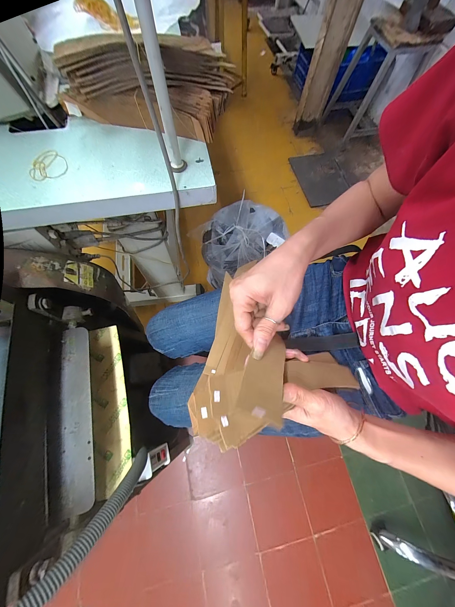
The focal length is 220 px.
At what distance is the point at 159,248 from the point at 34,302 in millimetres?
343

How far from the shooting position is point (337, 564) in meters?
0.810

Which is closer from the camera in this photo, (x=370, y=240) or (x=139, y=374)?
(x=370, y=240)

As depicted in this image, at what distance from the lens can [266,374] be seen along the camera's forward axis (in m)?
0.219

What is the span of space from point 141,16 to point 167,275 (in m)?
0.605

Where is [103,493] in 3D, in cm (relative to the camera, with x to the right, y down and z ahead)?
(-23.2, 35.5, 42.0)

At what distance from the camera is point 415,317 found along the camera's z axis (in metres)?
0.222

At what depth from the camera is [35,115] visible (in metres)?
0.386

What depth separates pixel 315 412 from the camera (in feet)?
0.736

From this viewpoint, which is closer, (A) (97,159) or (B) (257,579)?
(A) (97,159)

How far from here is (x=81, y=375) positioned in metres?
0.415

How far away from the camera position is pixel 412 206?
0.215m

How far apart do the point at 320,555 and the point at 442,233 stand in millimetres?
1207

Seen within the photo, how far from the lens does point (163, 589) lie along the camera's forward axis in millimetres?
748

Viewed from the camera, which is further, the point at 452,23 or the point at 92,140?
the point at 452,23

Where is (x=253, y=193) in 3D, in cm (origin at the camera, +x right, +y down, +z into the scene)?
(19.4, -82.6, 169.8)

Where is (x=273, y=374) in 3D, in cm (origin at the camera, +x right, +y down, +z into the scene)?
(4.5, 7.0, 22.3)

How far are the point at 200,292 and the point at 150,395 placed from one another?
0.580 meters

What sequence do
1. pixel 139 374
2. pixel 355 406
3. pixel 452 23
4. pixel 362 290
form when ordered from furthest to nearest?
pixel 452 23 → pixel 139 374 → pixel 355 406 → pixel 362 290

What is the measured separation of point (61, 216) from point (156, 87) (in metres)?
0.231

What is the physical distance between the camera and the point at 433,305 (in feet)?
0.654

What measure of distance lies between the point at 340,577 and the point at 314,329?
102.0 centimetres

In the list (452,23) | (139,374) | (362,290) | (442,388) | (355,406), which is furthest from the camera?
(452,23)
